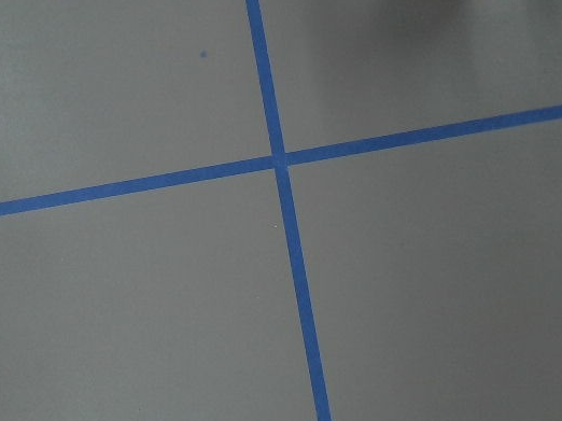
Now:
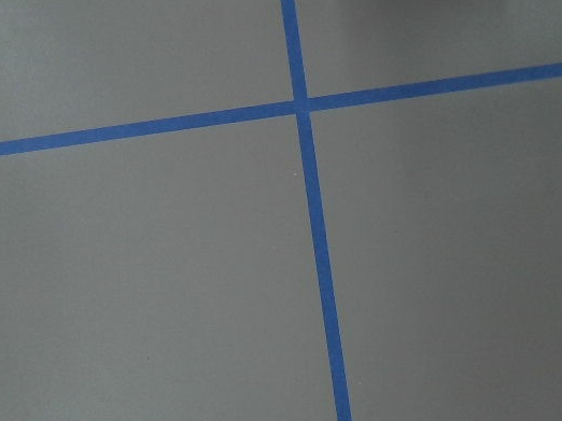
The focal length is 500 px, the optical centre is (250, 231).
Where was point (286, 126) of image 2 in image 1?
[266, 180]
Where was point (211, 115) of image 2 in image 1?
[193, 172]
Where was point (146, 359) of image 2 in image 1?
[139, 409]
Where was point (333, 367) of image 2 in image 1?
[319, 412]
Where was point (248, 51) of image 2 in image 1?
[226, 110]
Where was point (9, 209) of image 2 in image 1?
[2, 268]
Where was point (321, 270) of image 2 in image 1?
[304, 318]
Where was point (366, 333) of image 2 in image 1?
[350, 377]
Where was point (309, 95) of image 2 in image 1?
[286, 150]
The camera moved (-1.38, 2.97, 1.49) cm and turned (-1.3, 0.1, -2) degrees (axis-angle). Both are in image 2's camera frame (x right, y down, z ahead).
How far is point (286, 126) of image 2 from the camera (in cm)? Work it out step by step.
Same point in image 1: (266, 180)
Lens distortion: small
Without the rotation = (266, 180) rotated by (1.3, -0.1, 2) degrees = (267, 169)
Parallax in y = 169 − 126 = 43 px
Pixels from centre = 169 − 231 = -62 px
Depth = (focal length × move down − pixels from centre × move ahead) ÷ parallax = (500 × 2.97 − (-62) × 1.49) ÷ 43 = (1485 − (-92.38)) ÷ 43 = 1577.38 ÷ 43 = 36.7 cm
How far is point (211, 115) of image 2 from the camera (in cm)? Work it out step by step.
Same point in image 1: (193, 172)
Lens distortion: small
Without the rotation = (193, 172) rotated by (1.3, -0.1, 2) degrees = (194, 158)
Parallax in y = 158 − 115 = 43 px
Pixels from centre = 158 − 231 = -73 px
Depth = (focal length × move down − pixels from centre × move ahead) ÷ parallax = (500 × 2.97 − (-73) × 1.49) ÷ 43 = (1485 − (-108.77)) ÷ 43 = 1593.77 ÷ 43 = 37.1 cm
